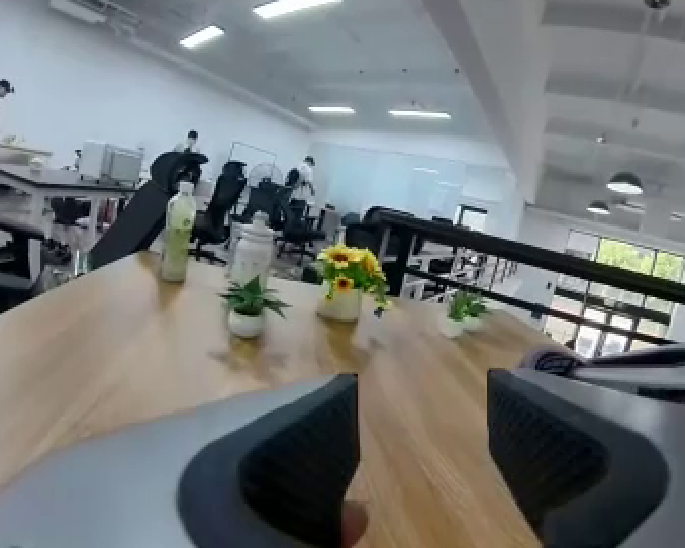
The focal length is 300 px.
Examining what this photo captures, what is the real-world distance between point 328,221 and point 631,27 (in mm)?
5003

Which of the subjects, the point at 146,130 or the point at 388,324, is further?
the point at 146,130

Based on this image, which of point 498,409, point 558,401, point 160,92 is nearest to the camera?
point 558,401

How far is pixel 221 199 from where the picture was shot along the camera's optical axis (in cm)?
280.9

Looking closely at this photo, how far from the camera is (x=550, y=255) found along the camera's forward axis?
96.5cm

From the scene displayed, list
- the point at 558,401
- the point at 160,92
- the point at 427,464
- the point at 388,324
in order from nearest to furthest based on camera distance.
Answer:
the point at 558,401 → the point at 427,464 → the point at 388,324 → the point at 160,92

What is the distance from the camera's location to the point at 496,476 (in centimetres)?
29.4

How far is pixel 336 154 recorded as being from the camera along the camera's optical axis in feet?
19.379

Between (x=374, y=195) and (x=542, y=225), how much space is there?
333.8cm

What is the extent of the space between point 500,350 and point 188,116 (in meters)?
5.944

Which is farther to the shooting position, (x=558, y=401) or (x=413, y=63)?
(x=413, y=63)

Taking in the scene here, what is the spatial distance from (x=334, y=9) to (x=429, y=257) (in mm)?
3512

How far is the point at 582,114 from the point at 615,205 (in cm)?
212.1

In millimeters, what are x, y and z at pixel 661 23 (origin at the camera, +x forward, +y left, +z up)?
(1349, -3111, 2529)

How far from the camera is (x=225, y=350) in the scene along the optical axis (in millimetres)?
482

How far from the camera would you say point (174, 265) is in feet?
2.221

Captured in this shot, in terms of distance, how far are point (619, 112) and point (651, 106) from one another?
20.93 inches

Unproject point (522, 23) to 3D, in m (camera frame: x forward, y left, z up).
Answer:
(1.839, -1.495, 2.240)

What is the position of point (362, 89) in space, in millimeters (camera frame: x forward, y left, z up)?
(5365, -260, 3589)

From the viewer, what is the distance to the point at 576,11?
1.849 m

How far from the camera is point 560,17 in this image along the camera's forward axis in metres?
1.989

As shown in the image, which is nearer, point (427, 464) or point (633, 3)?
point (427, 464)

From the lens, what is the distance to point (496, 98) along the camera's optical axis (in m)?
1.984
